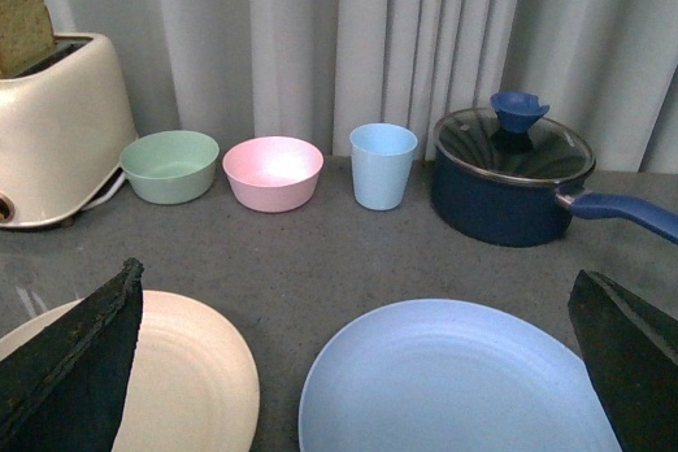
Estimate the distance from the fingertips to the light blue plate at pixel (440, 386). Use mm. 338
